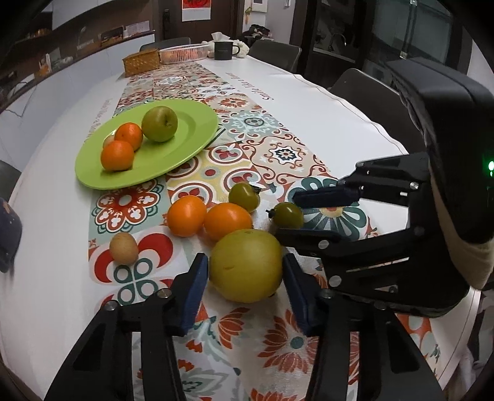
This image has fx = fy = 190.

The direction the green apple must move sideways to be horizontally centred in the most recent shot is right.
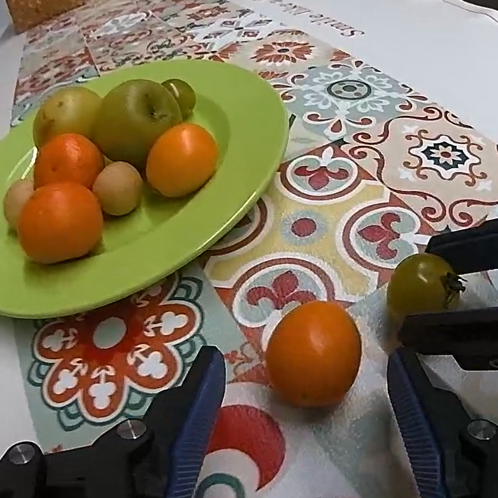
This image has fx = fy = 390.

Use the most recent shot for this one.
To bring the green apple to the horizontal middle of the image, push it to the right.
